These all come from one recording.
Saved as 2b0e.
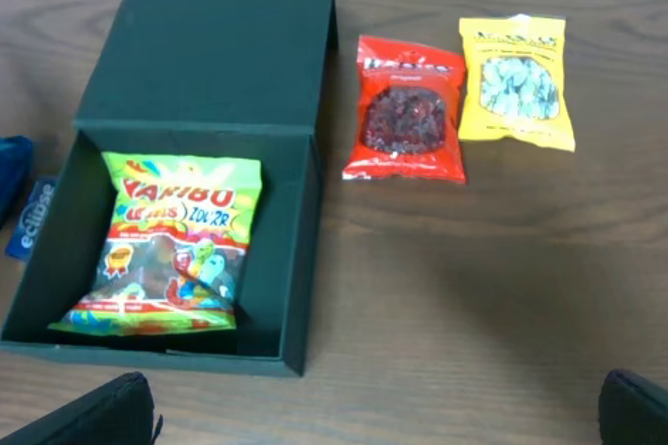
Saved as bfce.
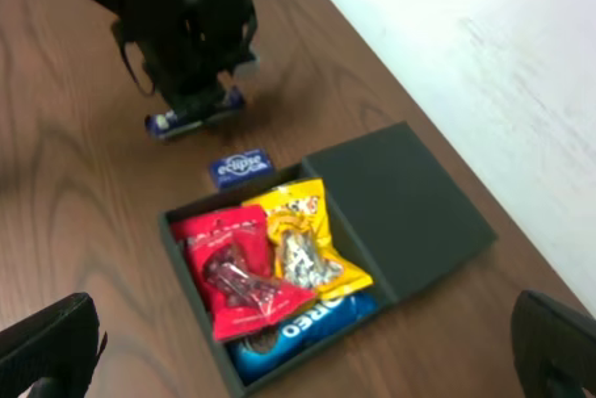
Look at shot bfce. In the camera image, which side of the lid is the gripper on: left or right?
Left
